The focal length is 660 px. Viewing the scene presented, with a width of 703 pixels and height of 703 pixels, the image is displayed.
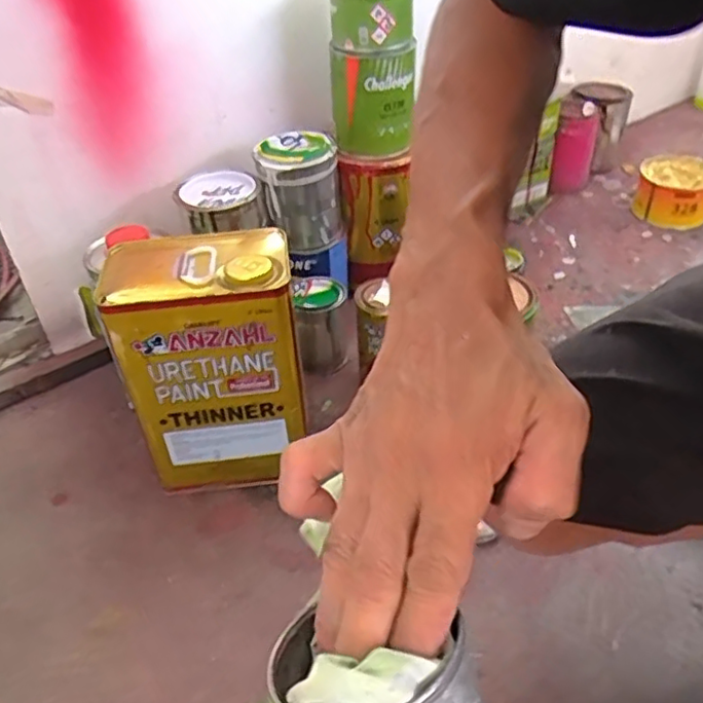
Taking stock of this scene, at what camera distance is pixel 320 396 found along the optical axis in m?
0.825

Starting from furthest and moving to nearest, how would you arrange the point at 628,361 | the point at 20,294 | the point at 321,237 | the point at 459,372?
the point at 20,294 > the point at 321,237 > the point at 628,361 > the point at 459,372

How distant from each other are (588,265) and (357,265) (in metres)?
0.366

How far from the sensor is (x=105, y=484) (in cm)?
73.1

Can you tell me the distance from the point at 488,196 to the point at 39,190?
0.622 metres

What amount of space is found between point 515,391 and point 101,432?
0.661m

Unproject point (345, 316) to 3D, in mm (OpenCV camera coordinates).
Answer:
(-7, -46, 852)

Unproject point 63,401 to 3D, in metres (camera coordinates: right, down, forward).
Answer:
(-0.370, 0.064, 0.843)

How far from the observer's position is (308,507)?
0.947 ft

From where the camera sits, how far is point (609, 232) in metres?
1.084

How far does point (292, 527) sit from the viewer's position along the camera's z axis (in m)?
0.670

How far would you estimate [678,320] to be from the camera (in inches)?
16.59

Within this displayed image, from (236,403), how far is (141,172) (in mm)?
364

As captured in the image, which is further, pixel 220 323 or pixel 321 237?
pixel 321 237

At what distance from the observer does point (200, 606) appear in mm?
608

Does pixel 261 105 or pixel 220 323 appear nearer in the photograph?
pixel 220 323

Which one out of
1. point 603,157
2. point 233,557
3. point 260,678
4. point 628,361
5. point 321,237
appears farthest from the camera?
point 603,157

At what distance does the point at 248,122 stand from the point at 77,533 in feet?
1.802

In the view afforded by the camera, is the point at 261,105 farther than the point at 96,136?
Yes

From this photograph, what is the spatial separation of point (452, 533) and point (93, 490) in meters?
0.580

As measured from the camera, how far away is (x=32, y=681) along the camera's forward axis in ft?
1.858

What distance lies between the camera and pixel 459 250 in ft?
1.021

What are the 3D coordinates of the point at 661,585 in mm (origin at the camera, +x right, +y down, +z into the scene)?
(281, 212, 596)
